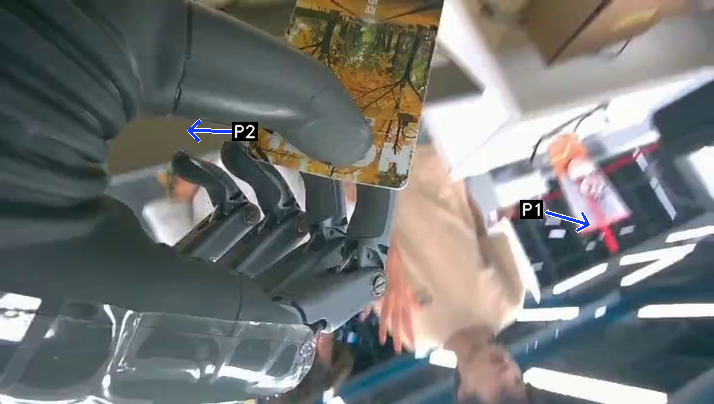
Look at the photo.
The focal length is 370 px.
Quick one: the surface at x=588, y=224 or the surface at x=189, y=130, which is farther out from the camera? surface at x=588, y=224
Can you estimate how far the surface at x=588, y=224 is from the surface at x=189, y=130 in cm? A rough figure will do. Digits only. 67
